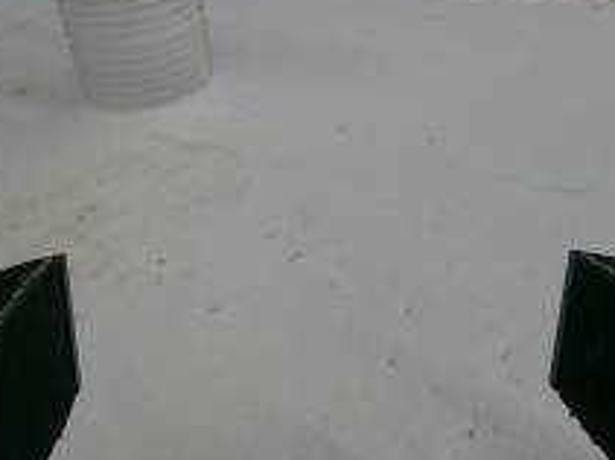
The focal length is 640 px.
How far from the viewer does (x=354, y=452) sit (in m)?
0.145

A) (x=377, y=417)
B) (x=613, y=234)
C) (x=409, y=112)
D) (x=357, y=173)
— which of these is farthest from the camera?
(x=409, y=112)

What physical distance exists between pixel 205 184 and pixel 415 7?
0.215m

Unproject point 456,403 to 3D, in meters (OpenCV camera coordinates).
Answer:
(0.036, 0.042, 0.155)

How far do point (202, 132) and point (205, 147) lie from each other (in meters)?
0.015

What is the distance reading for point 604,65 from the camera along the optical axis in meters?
0.306

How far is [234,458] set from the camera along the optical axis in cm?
14.5

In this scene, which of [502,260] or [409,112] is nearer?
[502,260]

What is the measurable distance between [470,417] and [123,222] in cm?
13.8

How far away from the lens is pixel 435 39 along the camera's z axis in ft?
1.147

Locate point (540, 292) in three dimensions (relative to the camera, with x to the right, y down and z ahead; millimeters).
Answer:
(65, 18, 186)

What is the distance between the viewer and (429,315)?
0.593 feet

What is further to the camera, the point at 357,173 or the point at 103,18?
the point at 103,18

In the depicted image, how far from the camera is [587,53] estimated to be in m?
0.320

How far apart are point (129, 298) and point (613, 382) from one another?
142 millimetres

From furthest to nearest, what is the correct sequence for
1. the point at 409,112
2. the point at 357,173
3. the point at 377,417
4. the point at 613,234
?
the point at 409,112
the point at 357,173
the point at 613,234
the point at 377,417

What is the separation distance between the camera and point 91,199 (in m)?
0.242

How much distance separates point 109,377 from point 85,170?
0.395 ft

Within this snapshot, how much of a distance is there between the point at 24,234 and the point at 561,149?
0.203 metres

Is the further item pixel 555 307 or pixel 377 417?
pixel 555 307

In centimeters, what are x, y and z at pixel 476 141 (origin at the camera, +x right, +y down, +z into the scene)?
(6.6, -3.5, 25.9)

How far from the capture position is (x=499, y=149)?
0.827 feet

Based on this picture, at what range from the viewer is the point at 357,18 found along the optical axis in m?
0.386
